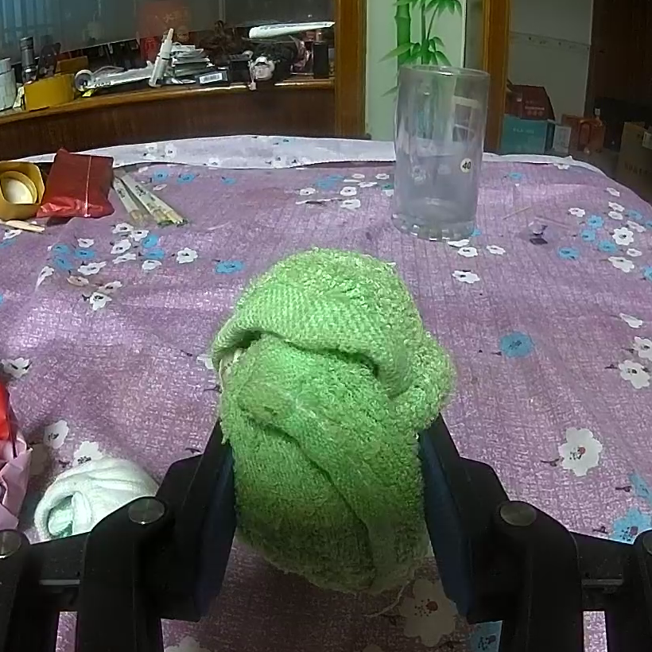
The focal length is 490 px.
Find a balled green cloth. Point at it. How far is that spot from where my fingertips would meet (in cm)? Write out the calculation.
Where the fingertips would meet: pixel (331, 427), depth ≈ 12.9 cm
Balled green cloth: pixel (333, 372), depth ≈ 9.8 cm
Forward = object depth − fingertip depth = 9.8 − 12.9 = -3.1 cm
Right of the fingertips ≈ 0.0 cm
Down from the fingertips ≈ -2.0 cm
Total distance = √(forward² + right² + down²) = √((-3.1)² + 0.0² + (-2.0)²) = 3.7 cm
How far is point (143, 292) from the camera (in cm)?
34.5
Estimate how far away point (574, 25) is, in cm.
339.9
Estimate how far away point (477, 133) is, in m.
0.399
